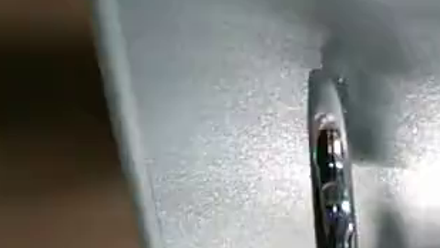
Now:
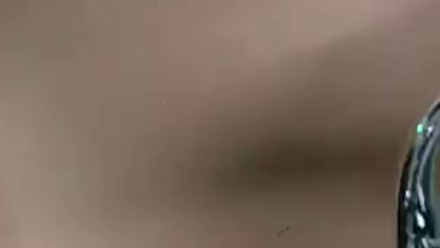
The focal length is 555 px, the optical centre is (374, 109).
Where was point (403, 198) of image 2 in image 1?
moved
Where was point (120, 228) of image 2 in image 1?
out of view
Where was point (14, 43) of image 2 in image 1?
out of view
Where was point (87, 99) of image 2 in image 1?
out of view
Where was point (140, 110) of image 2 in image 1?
out of view
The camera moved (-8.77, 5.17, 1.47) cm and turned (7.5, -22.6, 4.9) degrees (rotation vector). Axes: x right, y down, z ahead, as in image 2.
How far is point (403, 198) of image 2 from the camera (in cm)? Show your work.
Match in image 1: it moved, so can't triangulate
Estimated depth ≈ 15.8 cm
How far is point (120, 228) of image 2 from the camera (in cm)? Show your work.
Match in image 1: out of view, so can't triangulate
Estimated depth ≈ 41.3 cm
